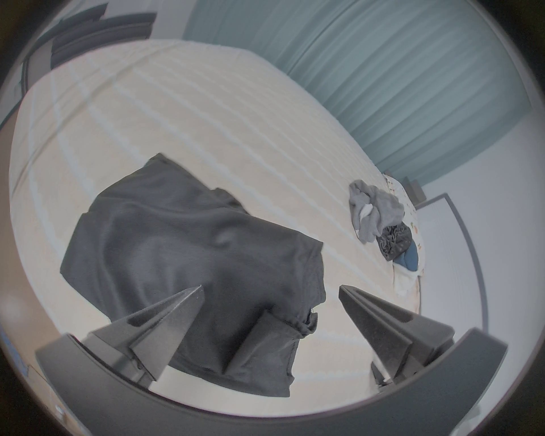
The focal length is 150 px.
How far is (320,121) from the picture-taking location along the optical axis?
0.619 m

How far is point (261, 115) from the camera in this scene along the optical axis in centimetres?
34.4

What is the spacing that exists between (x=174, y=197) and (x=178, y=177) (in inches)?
1.21

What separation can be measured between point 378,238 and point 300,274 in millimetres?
408

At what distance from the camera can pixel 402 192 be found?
0.845 m

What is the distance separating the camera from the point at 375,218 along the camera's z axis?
13.82 inches

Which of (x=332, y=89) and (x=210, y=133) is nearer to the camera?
(x=210, y=133)

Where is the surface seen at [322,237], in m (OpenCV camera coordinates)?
(0.099, 0.038, 0.281)

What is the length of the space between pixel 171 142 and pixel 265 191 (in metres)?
0.171

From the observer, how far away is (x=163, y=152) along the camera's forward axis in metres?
0.171

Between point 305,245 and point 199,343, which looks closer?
point 199,343

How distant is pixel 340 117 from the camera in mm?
1100

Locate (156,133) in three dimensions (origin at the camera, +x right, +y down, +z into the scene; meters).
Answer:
(-0.180, -0.132, 0.173)

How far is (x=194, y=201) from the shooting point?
0.160 m

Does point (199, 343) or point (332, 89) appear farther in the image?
point (332, 89)

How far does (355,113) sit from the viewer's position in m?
1.019

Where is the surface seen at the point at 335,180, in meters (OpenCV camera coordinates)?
(0.193, -0.115, 0.418)

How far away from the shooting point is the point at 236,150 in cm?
24.6

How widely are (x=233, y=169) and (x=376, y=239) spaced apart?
1.657 feet

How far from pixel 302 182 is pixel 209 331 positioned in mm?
302

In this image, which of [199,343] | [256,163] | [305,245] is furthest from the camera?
[256,163]

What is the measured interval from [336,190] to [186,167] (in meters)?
0.370

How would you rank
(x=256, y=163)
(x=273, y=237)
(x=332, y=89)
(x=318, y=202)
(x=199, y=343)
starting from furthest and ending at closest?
(x=332, y=89), (x=318, y=202), (x=256, y=163), (x=273, y=237), (x=199, y=343)
